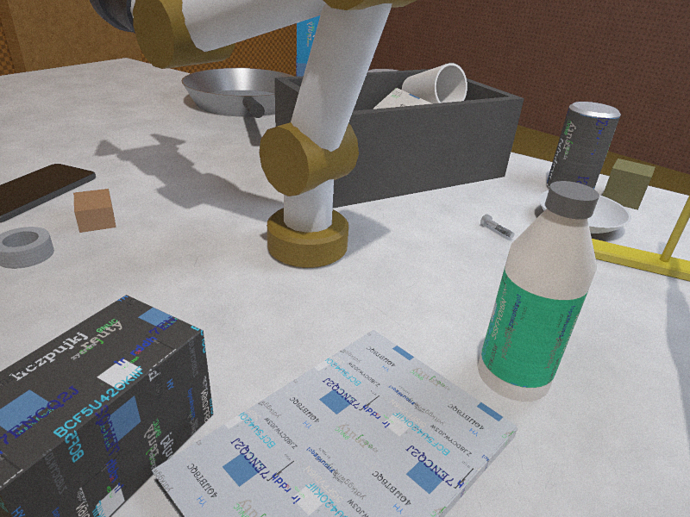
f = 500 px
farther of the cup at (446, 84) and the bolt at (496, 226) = cup
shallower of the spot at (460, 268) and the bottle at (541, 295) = bottle at (541, 295)
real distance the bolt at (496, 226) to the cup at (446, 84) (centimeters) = 29.6
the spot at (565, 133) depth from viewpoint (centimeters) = 69.2
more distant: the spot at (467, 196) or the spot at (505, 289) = spot at (467, 196)
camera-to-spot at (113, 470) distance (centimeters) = 27.7
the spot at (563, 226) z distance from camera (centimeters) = 31.8
